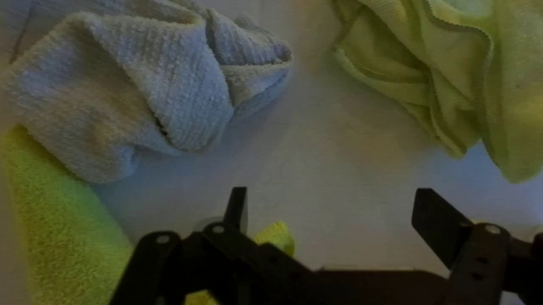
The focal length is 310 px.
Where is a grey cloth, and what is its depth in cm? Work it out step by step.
Pixel: (149, 70)
Edge pixels: (47, 149), (225, 17)
Span in pixels = √((225 − 47)² + (149 − 17)²) = 222 px
True span ≈ 13.4 cm
Depth = focal length × true span ÷ span in pixels = 310 × 13.4 ÷ 222 = 18.7 cm
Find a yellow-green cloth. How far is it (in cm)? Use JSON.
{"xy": [76, 244], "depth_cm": 19.4}
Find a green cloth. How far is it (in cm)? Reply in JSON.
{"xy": [446, 53], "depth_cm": 21.2}
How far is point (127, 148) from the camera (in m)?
0.187
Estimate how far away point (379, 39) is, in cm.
23.6
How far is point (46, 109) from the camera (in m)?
0.179
